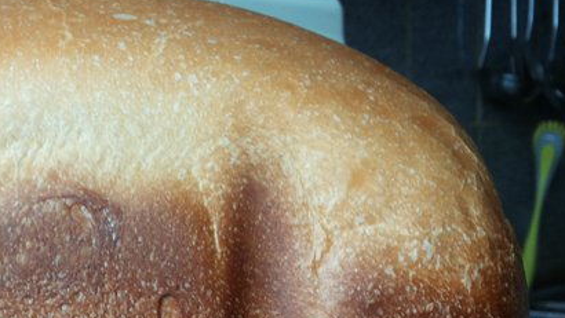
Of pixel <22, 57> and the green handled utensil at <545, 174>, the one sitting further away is the green handled utensil at <545, 174>.
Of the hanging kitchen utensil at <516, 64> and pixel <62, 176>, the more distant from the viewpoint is the hanging kitchen utensil at <516, 64>.
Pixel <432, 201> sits 0.92 metres from the camera.
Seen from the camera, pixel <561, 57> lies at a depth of 1.98 metres.
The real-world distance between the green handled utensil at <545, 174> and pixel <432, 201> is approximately 1.10 metres.
